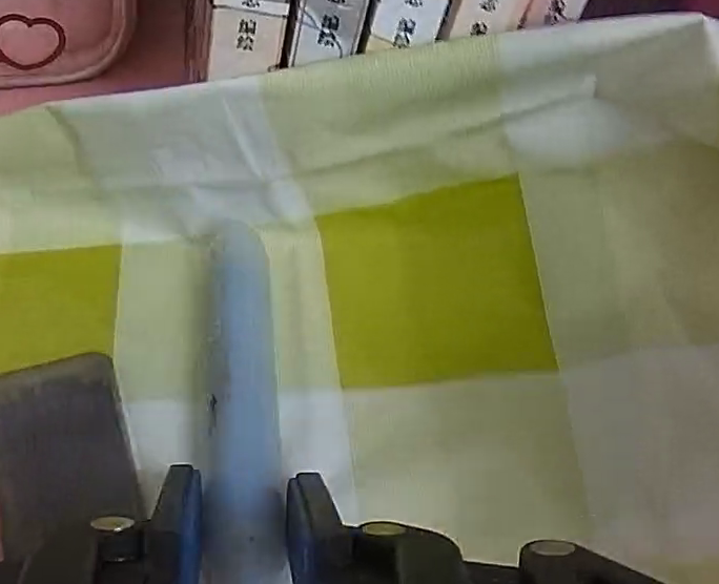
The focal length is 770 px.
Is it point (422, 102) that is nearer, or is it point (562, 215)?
point (422, 102)

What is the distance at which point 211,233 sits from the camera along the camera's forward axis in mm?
213

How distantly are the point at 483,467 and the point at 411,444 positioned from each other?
0.058 feet

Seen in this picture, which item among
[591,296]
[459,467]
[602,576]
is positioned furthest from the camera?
[591,296]

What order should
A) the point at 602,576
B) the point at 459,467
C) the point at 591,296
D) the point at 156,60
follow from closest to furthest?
1. the point at 602,576
2. the point at 459,467
3. the point at 591,296
4. the point at 156,60

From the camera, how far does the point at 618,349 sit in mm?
194

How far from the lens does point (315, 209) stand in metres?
0.207

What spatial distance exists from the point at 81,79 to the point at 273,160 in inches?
4.41

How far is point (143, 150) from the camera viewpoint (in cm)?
19.7

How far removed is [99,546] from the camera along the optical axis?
0.087m

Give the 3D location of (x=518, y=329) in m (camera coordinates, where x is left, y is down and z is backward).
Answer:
(-0.041, 0.009, -0.199)

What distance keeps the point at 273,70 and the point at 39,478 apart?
4.29 inches

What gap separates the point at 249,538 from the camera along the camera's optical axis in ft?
0.433

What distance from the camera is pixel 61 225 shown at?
214mm

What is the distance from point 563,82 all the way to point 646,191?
1.53 inches

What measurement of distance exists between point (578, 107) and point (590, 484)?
0.090m

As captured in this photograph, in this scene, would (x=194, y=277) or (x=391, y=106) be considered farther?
(x=194, y=277)

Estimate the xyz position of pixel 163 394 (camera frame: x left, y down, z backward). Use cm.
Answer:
(4.7, 2.5, -18.4)

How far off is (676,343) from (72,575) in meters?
0.162

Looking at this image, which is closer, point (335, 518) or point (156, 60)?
point (335, 518)

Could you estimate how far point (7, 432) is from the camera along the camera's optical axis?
0.559 feet

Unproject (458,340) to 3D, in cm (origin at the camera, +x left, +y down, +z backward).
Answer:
(-2.5, 1.2, -19.7)

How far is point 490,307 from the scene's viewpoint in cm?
20.1
